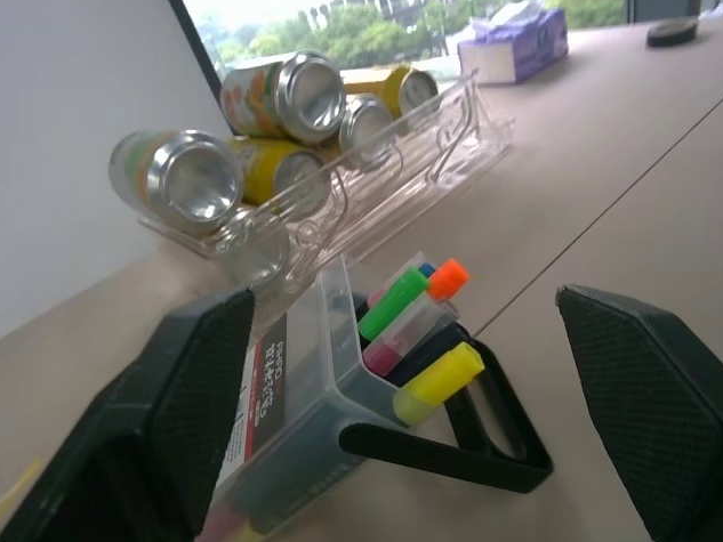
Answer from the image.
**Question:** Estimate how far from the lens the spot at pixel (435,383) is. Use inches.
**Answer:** Close to 5.6 inches.

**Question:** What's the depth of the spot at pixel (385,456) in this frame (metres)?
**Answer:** 0.149 metres from the camera.

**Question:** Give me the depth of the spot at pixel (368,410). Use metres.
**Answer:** Roughly 0.146 metres.

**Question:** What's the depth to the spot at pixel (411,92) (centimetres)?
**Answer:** Roughly 37.7 centimetres.

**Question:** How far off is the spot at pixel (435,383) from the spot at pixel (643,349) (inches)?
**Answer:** About 3.0 inches apart.

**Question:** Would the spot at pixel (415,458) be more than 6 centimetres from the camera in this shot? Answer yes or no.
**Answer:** Yes.

